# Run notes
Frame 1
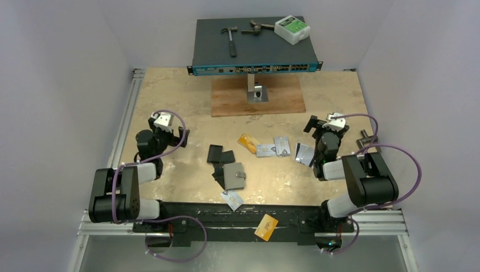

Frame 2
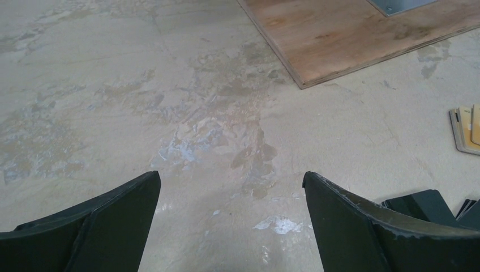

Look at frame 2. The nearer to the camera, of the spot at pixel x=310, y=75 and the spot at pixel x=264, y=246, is the spot at pixel x=264, y=246.
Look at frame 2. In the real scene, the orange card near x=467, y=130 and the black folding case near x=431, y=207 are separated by 10.8 centimetres, point to point.
